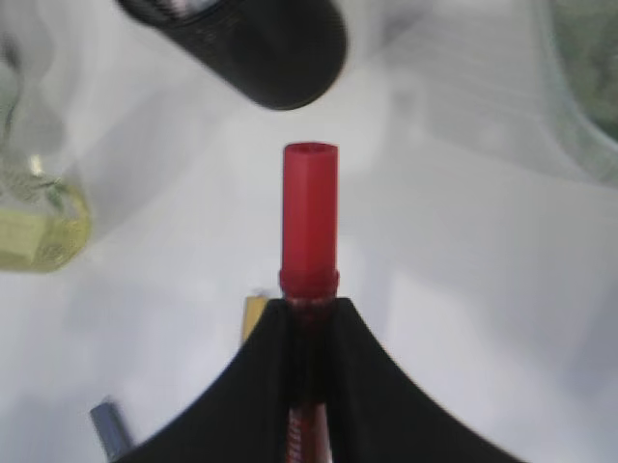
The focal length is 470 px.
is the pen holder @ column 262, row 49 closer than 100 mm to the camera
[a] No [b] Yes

a

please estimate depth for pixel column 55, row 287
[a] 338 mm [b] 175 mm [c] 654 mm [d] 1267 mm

a

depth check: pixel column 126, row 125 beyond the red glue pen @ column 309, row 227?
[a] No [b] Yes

b

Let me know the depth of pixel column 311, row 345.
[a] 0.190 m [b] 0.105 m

b

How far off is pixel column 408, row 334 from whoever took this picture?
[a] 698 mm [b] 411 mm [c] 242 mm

c

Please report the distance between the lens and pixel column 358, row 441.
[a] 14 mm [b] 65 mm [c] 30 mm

b

